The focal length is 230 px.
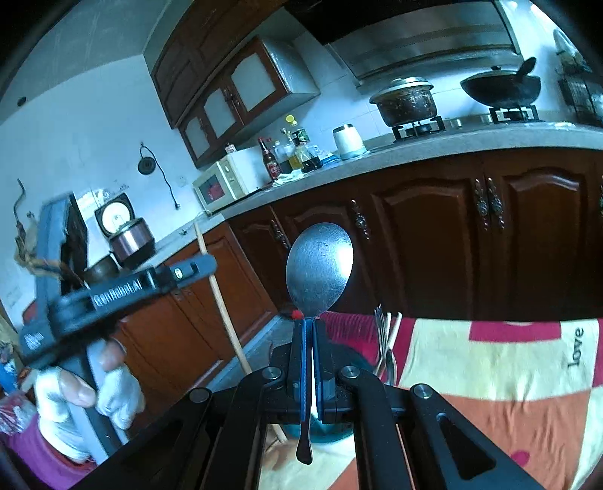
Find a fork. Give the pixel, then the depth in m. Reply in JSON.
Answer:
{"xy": [381, 339], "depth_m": 0.183}

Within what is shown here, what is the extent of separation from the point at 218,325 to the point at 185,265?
1.126m

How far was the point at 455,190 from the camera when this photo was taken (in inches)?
19.87

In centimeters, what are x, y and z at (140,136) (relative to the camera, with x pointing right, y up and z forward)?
(-121.5, 98.0, 120.7)

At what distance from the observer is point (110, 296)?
9.4 centimetres

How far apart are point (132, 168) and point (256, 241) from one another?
1.124 m

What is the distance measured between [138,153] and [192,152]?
17.55 inches

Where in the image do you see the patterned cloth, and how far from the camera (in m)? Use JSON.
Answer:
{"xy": [490, 362], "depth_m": 0.229}

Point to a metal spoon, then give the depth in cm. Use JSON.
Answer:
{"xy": [319, 271], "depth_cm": 12.2}

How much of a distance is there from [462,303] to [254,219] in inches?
37.18

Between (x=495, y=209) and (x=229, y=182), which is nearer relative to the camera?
(x=495, y=209)

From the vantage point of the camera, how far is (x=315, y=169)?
3.139 feet

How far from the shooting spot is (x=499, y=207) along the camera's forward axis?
43.5cm

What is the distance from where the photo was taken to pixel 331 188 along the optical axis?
73.9 centimetres

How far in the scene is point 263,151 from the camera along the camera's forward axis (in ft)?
3.796

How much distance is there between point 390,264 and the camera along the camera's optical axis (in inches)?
30.67

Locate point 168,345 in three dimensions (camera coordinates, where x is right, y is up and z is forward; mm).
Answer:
(-680, -386, 981)

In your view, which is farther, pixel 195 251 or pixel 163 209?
pixel 163 209

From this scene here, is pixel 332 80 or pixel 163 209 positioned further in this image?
pixel 163 209

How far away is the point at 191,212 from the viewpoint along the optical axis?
61.36 inches
